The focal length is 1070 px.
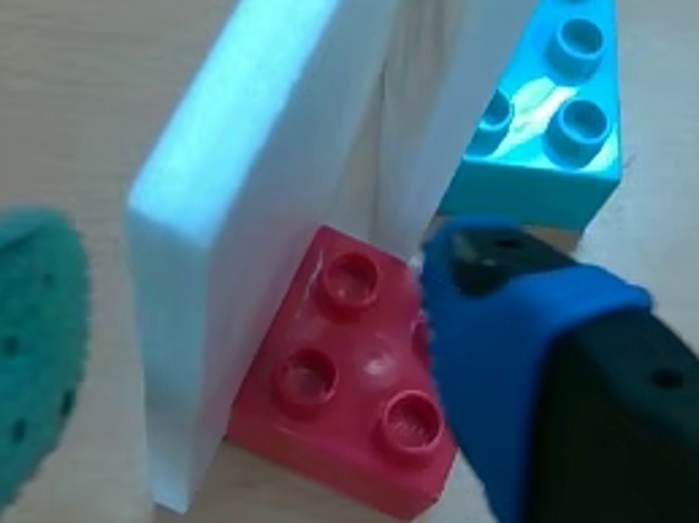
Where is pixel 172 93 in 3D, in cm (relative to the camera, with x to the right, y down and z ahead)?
(-3.4, -3.2, 20.1)

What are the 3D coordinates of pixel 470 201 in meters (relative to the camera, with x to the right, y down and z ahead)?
(0.021, -0.011, 0.188)

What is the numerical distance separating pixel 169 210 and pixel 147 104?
12.9 cm

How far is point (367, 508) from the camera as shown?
175mm

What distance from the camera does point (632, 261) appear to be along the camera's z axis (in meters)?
0.20

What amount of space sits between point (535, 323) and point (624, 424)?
0.01m

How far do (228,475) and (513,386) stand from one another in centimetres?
9.6

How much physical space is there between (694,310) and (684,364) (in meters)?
0.13

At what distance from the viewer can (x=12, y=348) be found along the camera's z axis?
9.6 cm

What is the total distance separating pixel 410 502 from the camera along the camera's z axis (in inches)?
6.36

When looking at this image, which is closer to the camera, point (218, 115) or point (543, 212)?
point (218, 115)

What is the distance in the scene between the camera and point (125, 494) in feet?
0.56

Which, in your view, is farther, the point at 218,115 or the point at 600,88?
the point at 600,88

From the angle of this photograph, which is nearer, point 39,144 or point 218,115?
point 218,115

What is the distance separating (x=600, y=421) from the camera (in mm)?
76

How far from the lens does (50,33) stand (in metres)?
0.20

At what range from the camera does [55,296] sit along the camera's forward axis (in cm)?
10.3

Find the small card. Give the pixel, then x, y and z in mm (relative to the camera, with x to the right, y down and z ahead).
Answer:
(312, 42), at (-3, -17, 82)
